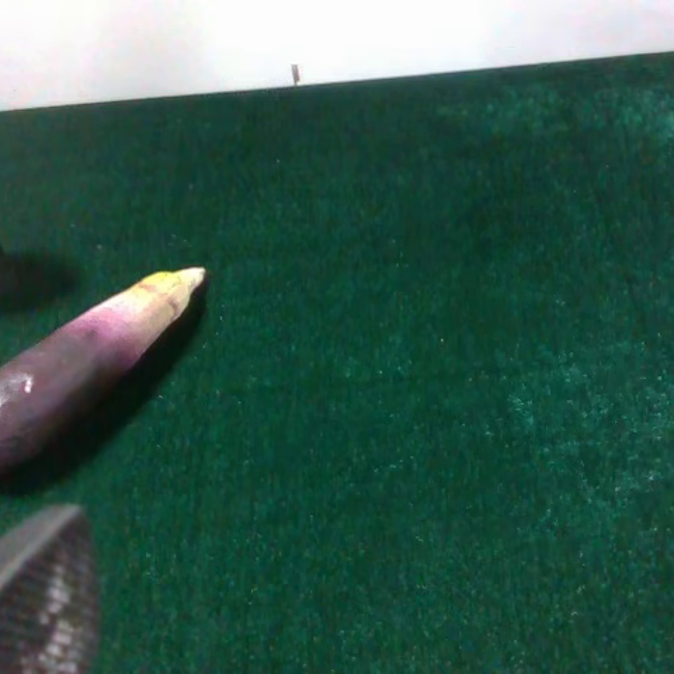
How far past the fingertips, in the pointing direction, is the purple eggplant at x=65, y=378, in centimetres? 30.2
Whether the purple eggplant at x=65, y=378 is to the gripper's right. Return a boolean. False
